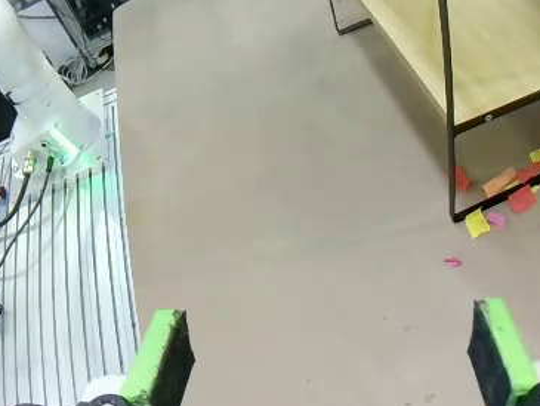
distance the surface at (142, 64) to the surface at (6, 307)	21.4 inches
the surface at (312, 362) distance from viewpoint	22.0 inches
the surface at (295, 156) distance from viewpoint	28.7 inches
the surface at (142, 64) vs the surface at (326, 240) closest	the surface at (326, 240)
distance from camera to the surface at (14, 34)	32.3 inches
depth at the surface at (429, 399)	19.2 inches
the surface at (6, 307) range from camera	37.5 inches
